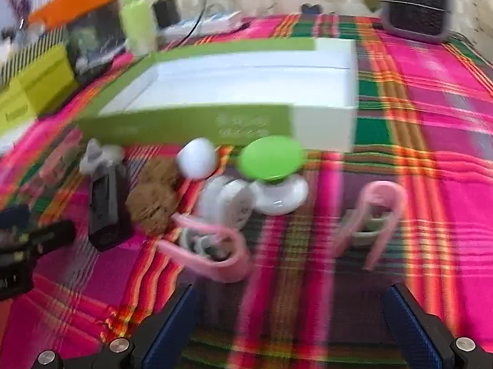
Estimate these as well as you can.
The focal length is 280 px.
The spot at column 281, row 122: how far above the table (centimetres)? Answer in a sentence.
Measured up from the table, the spot at column 281, row 122 is at 2.3 centimetres.
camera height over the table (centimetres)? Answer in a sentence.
The lens's height over the table is 12.0 centimetres.
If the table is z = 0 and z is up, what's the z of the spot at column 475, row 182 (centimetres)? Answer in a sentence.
Measured up from the table, the spot at column 475, row 182 is at 0.0 centimetres.
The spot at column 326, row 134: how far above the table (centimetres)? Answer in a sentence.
Relative to the table, the height of the spot at column 326, row 134 is 1.5 centimetres.
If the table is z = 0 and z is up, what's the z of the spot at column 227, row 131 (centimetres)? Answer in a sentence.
The spot at column 227, row 131 is 1.5 centimetres above the table.
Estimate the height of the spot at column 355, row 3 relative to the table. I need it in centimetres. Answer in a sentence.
The spot at column 355, row 3 is 2.3 centimetres above the table.
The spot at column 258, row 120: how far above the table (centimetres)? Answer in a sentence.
Measured up from the table, the spot at column 258, row 120 is at 2.5 centimetres.
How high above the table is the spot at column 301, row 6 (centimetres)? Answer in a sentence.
Relative to the table, the height of the spot at column 301, row 6 is 1.7 centimetres.
